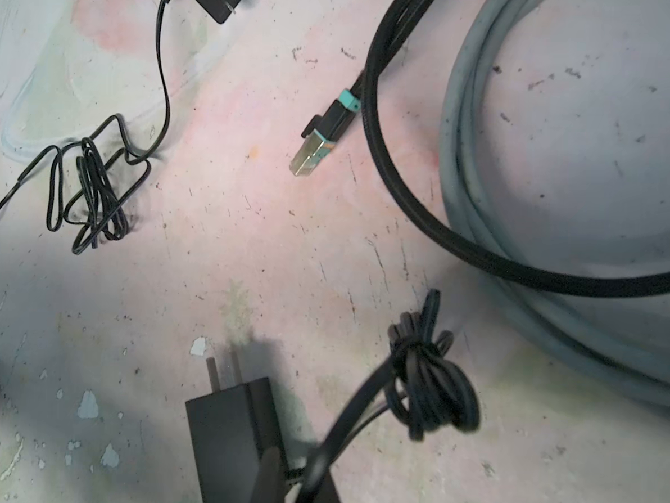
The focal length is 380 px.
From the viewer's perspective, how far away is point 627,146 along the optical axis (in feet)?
0.49

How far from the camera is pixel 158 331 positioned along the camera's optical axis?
0.22 meters

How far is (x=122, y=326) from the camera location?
0.23m

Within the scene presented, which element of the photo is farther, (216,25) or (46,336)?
(46,336)

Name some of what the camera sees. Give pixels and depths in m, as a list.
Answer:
- adapter [237, 441]: 0.162 m

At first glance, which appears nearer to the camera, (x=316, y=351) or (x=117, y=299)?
(x=316, y=351)

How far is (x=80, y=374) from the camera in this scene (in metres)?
0.24

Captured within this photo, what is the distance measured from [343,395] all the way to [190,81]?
197 millimetres

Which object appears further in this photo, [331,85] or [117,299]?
[117,299]

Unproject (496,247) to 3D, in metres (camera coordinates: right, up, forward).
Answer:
(0.057, 0.001, 0.146)

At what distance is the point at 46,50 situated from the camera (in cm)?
30.2

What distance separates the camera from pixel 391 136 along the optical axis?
181 millimetres

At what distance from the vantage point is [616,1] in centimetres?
15.5

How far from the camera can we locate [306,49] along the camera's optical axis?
0.20 meters

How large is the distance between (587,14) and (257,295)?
17.7cm

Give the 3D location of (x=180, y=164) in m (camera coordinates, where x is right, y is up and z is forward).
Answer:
(-0.097, 0.051, 0.228)

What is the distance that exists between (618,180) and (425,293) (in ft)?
0.25

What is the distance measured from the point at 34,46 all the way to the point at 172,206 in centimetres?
23.9
